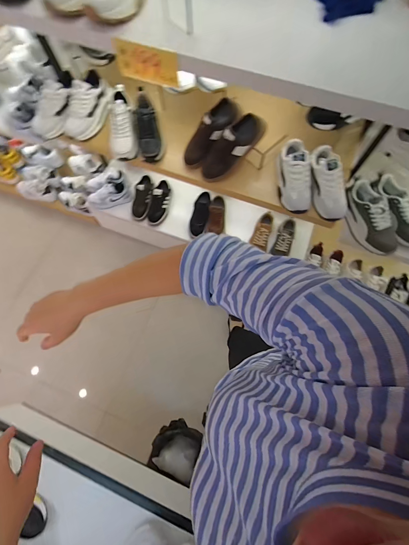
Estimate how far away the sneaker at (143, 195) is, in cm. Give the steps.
Edges: (146, 175), (137, 221)
Physical span across the view: about 25.6 cm
Span in pixels = sqrt((146 - 137)^2 + (221 - 175)^2) = 47 px
Focal length: about 260 px
Depth = focal length * physical span / span in pixels = 260 * 25.6 / 47 = 141.6 cm
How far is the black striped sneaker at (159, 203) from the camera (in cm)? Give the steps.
Edges: (165, 180), (154, 226)
Physical span across the view: about 25.6 cm
Span in pixels = sqrt((165 - 154)^2 + (226 - 180)^2) = 47 px
Depth = focal length * physical span / span in pixels = 260 * 25.6 / 47 = 141.6 cm
